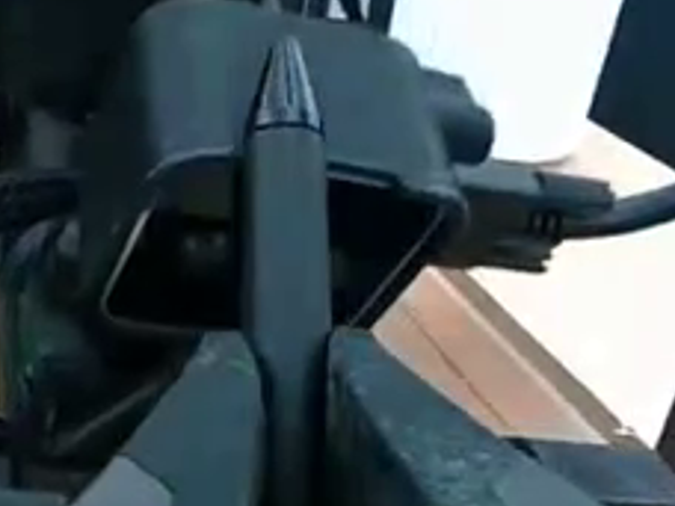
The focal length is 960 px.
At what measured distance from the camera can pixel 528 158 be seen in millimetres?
547

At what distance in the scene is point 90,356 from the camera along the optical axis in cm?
16.1

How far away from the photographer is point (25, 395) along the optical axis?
165 millimetres

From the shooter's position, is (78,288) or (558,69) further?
(558,69)

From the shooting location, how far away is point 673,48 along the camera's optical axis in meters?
1.837

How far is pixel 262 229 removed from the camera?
0.111 metres

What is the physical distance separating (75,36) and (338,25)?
0.059 metres

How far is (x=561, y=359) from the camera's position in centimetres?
37.4

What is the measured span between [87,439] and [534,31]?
1.341 ft

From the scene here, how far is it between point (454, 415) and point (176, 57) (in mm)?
78

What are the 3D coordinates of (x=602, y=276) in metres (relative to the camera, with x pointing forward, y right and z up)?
(0.445, 0.114, -0.010)

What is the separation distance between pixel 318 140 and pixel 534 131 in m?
0.436

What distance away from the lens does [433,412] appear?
8.6cm

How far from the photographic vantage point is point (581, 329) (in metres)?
0.399

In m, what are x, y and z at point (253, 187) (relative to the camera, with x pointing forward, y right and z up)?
(0.116, -0.011, 0.008)

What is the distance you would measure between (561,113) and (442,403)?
1.575 feet

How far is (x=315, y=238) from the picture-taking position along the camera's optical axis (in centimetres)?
11.2

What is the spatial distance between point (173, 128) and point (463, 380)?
1.670ft

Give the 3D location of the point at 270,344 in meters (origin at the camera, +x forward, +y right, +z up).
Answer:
(0.102, -0.007, -0.010)
